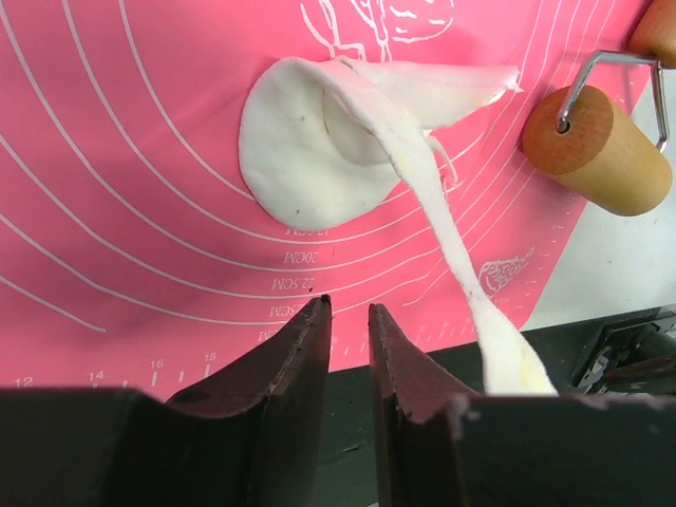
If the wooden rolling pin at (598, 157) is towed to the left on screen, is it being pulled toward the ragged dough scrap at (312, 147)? yes
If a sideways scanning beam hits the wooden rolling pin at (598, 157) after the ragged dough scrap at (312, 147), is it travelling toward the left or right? right
